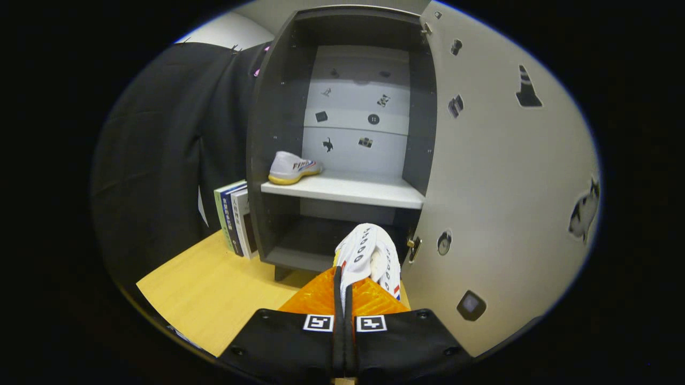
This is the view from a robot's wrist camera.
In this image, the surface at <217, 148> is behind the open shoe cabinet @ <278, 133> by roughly 29.2 centimetres.
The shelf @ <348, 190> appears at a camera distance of 34.8 centimetres.
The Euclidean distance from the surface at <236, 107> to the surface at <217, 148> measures 25.0 centimetres.
